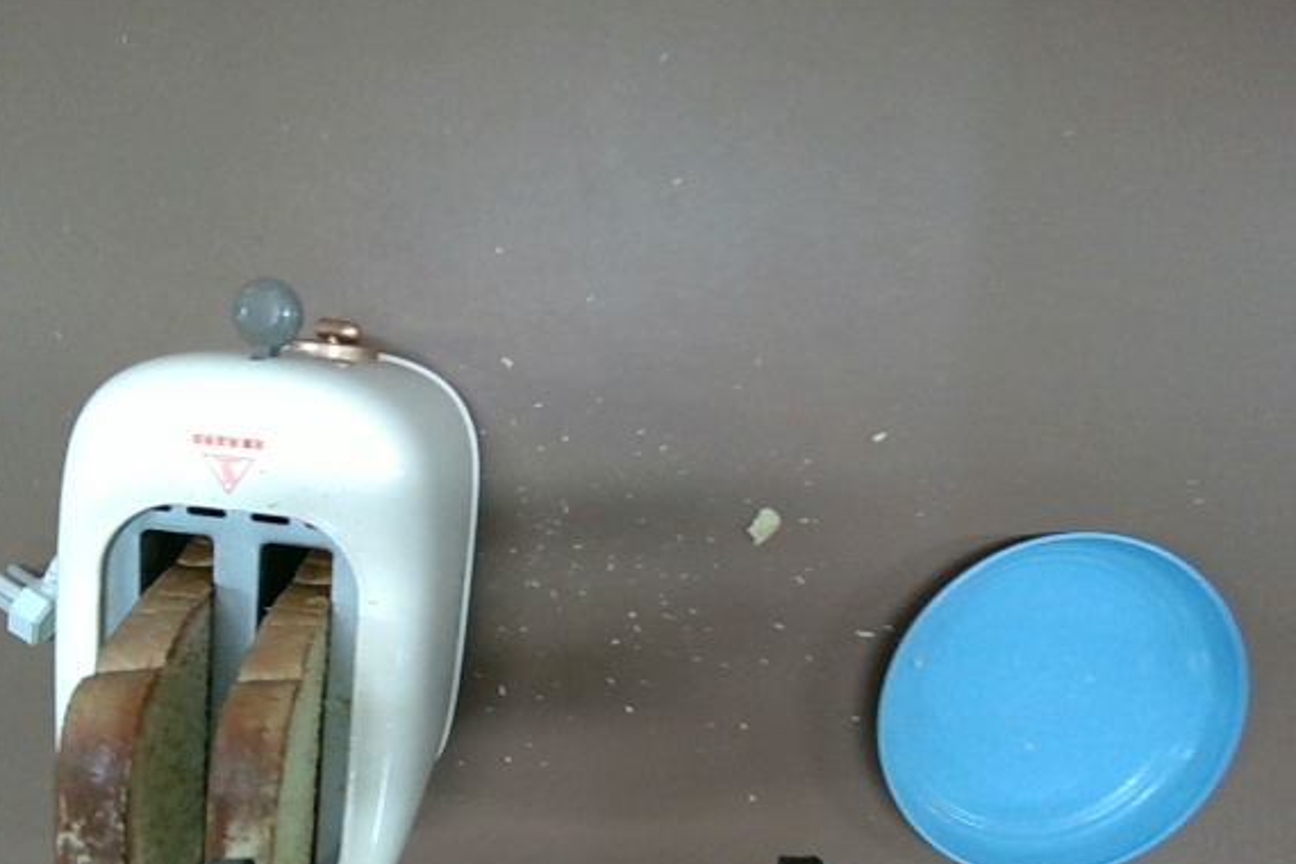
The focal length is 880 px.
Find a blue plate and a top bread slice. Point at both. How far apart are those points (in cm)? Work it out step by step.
Blue plate: at (1060, 717), depth ≈ 48.7 cm
Top bread slice: at (137, 721), depth ≈ 24.8 cm
Offset across the image ≈ 39.6 cm
Depth offset = 48.7 − 24.8 = 23.9 cm
Total distance = √(offset across the image² + depth offset²) = √(39.6² + 23.9²) = 46.3 cm
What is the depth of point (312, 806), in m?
0.319
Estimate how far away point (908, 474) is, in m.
0.463
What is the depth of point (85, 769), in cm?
24.0
